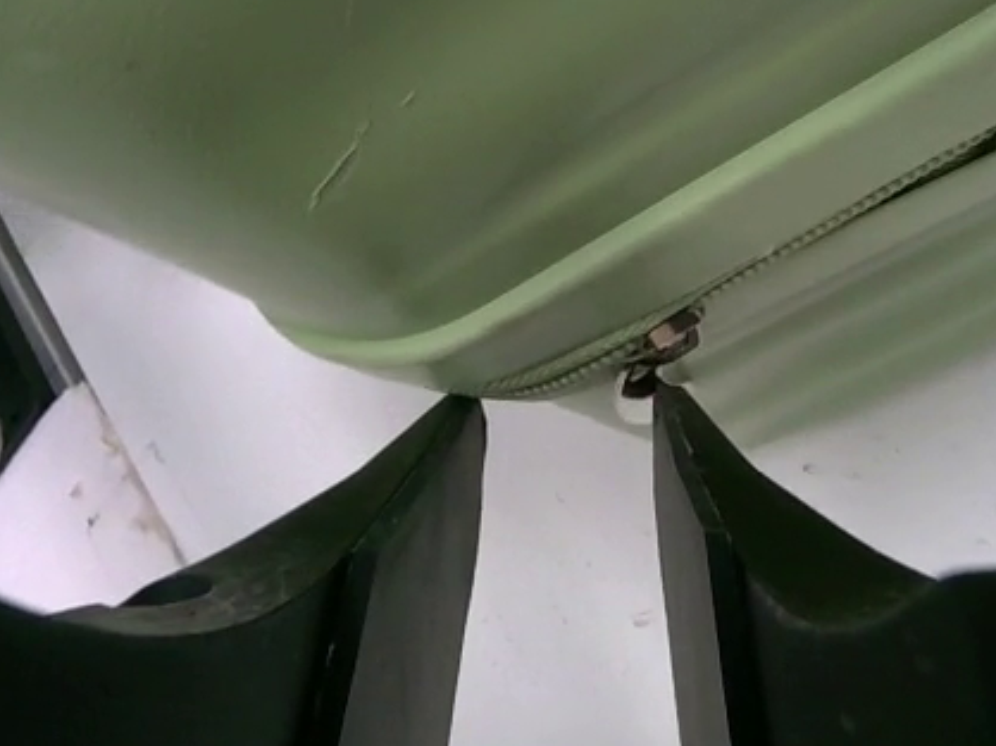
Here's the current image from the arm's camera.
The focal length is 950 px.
> Is the gap between the fingertips and the zip teeth at pixel (613, 351) smaller than 30 mm? Return a boolean.
true
